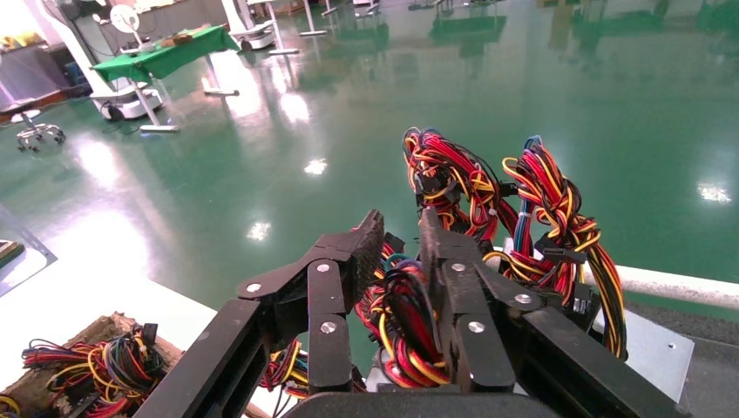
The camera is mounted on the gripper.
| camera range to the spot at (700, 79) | 2.6m |
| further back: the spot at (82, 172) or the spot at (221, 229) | The spot at (82, 172) |
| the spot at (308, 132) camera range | 2.9m |
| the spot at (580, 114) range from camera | 2.5m |
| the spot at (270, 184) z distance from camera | 2.5m |
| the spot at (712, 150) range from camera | 2.0m |
